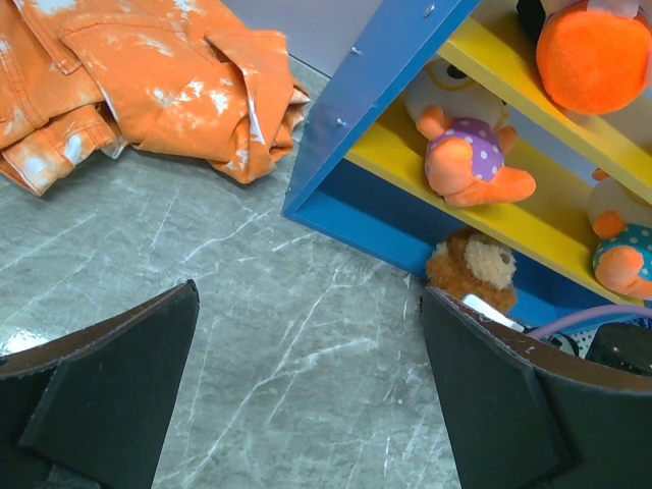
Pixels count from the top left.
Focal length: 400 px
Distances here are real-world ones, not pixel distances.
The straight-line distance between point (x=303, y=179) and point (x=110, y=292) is 0.230 metres.
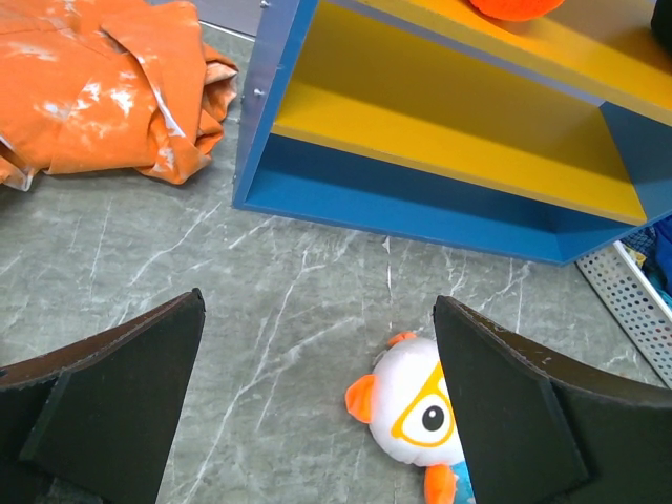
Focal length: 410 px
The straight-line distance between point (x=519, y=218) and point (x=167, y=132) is 0.507 metres.
